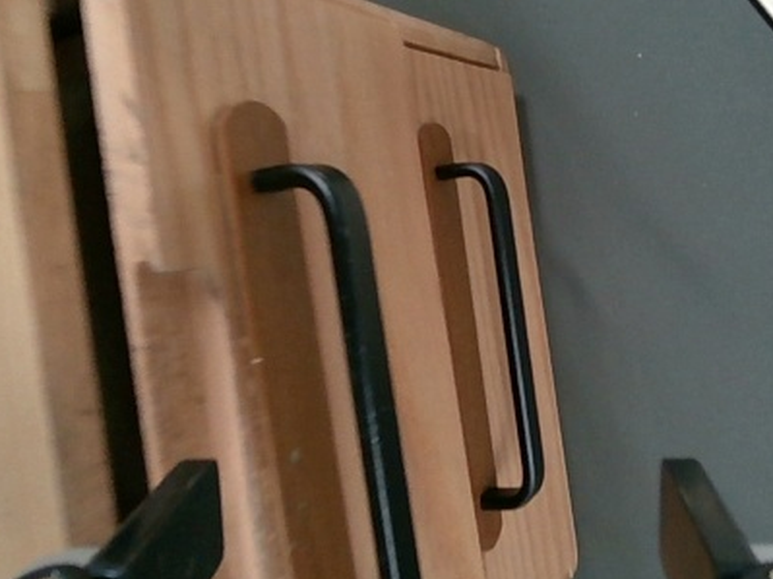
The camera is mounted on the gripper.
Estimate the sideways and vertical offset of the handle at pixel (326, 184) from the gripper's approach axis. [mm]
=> The gripper should go 34 mm left and 55 mm up.
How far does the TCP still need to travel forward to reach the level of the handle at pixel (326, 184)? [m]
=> Looks like 0.062 m.
